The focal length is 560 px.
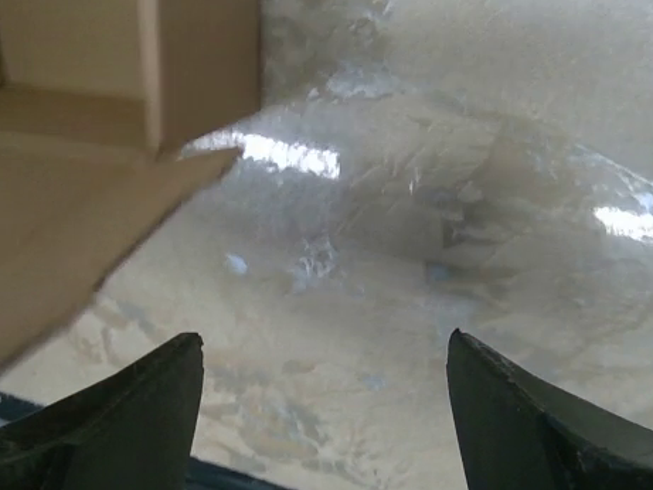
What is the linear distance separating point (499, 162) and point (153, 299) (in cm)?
14.9

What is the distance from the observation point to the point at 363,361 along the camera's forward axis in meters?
0.215

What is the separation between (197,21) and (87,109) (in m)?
0.067

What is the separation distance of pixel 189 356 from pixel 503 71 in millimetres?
119

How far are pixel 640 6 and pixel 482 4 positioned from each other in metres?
0.041

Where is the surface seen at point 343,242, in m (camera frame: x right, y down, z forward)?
(0.006, -0.001, 0.200)

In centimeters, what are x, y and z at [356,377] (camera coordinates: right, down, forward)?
(1.2, 5.3, 21.9)

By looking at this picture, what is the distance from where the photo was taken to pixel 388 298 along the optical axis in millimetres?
202

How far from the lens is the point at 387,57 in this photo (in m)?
0.174

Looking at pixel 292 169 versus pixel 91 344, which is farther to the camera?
pixel 91 344

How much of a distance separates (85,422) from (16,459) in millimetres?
21

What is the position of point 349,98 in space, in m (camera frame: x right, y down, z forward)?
(0.007, -0.047, 0.182)

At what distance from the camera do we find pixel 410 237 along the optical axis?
0.629 ft

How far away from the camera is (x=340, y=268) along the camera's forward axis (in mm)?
204

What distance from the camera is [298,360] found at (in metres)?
0.225

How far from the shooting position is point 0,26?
21.0cm

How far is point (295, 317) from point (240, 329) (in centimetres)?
2.6

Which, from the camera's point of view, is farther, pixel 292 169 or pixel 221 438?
pixel 221 438

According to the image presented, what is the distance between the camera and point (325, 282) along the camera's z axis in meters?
0.208

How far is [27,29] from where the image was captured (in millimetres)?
208

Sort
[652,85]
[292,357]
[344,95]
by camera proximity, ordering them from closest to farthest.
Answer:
[652,85] < [344,95] < [292,357]

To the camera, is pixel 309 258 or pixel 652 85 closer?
pixel 652 85

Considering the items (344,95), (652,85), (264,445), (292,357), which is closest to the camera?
(652,85)
